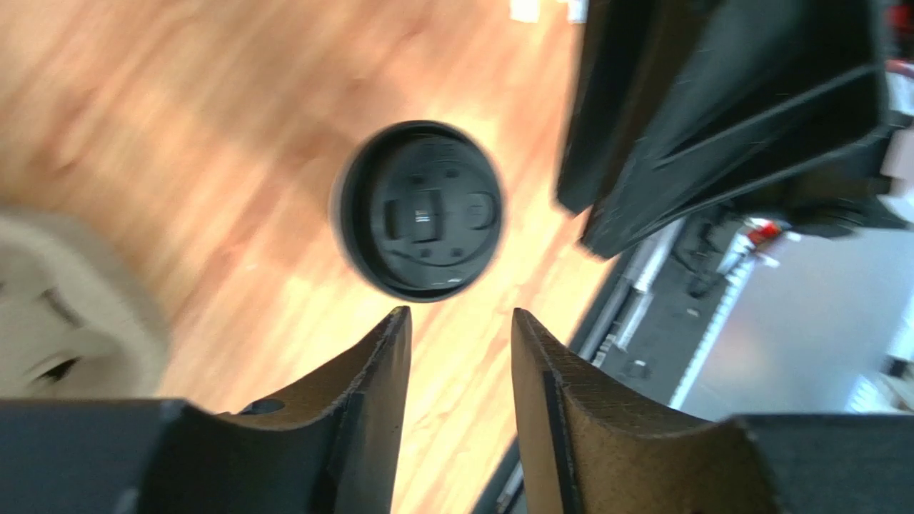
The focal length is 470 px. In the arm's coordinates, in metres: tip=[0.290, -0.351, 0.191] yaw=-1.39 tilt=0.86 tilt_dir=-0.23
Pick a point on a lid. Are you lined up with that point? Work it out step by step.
Lid: at (420, 210)
Spot straight below the gripper: (392, 285)
Error right in the image ~ 0.013 m
Error up in the image ~ 0.035 m
Image right, in the arm's axes = (cos(yaw), sin(yaw)) = (cos(-1.39), sin(-1.39)) = (0.180, -0.984)
Image up, in the arm's axes = (-sin(yaw), cos(yaw)) = (0.984, 0.180)
Move = error right * image right + error up * image up = 0.013 * (0.180, -0.984) + 0.035 * (0.984, 0.180) = (0.037, -0.006) m
New position = tip + move = (0.290, -0.351) + (0.037, -0.006) = (0.327, -0.357) m
Distance to move = sqrt(0.037**2 + (-0.006)**2) = 0.037 m
Lined up (within 0.02 m)? 0.037 >= 0.02, so no
